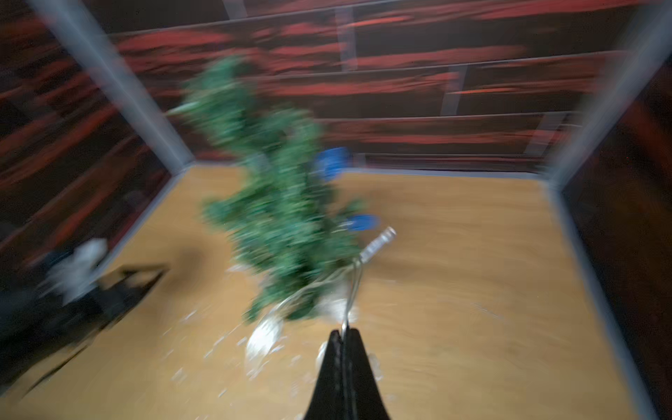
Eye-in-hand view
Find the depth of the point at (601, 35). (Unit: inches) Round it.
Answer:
16
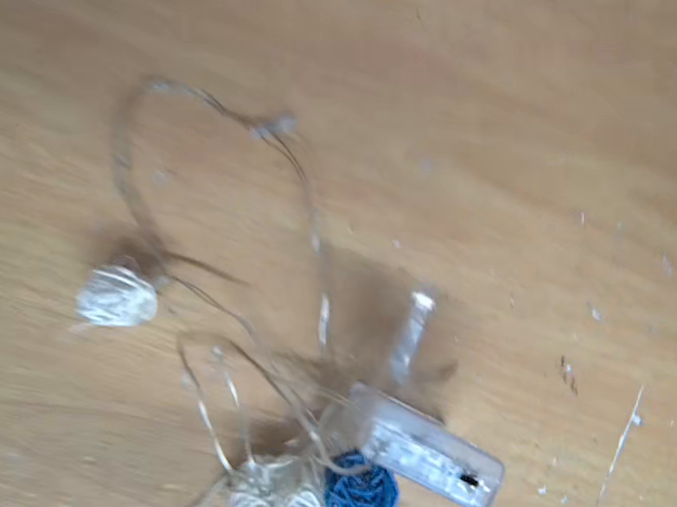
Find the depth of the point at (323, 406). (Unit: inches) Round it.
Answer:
11
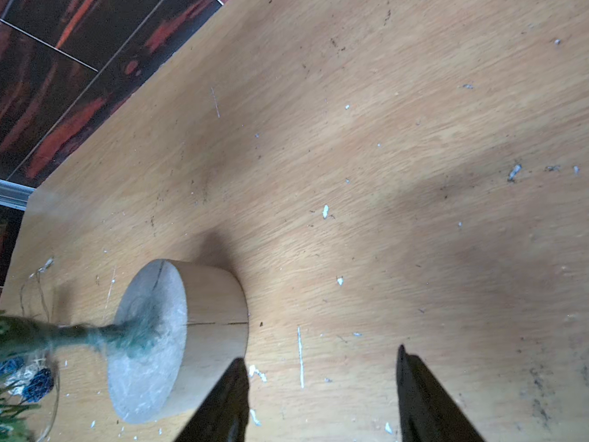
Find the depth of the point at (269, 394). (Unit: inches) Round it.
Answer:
8
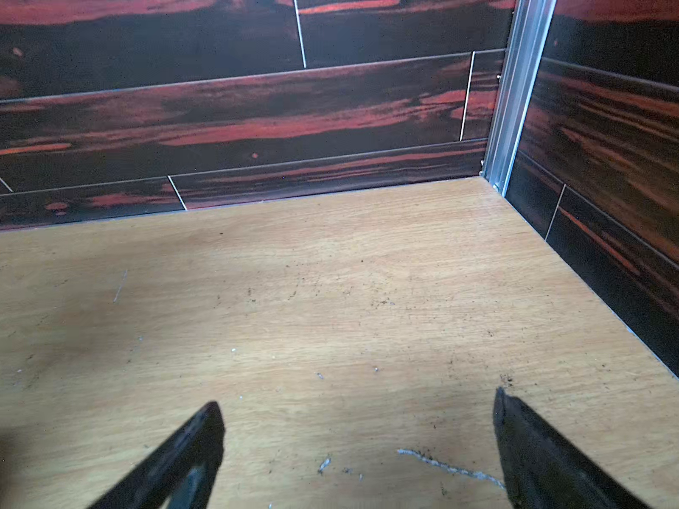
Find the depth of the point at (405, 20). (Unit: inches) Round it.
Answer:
14
